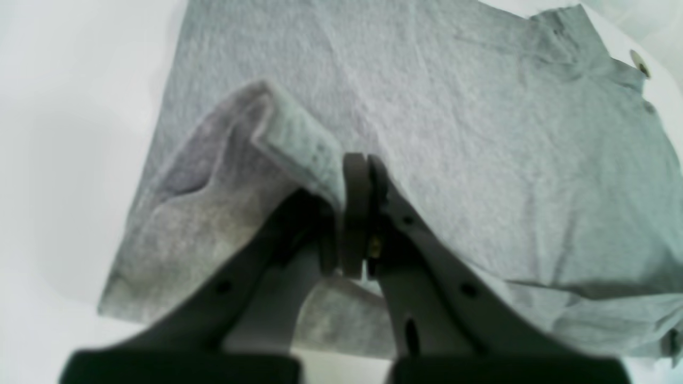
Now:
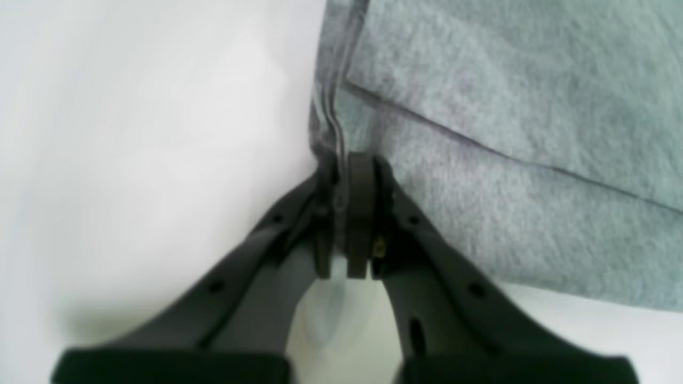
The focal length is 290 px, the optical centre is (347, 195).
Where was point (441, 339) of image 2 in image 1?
on the gripper
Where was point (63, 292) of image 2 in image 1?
out of view
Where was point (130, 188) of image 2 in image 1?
out of view
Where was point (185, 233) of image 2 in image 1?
[0, 300]
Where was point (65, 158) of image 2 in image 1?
out of view
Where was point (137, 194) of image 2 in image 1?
out of view
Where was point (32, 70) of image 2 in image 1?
out of view
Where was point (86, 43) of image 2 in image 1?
out of view
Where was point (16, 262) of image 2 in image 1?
out of view
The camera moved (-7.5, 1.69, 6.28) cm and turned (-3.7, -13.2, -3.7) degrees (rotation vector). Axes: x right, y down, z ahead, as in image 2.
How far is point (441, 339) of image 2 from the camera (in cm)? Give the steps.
In image 1: it moves with the camera, so can't triangulate
Estimated depth: about 6.7 cm
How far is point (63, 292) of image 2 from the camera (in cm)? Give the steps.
In image 1: out of view, so can't triangulate
Estimated depth: about 11.0 cm
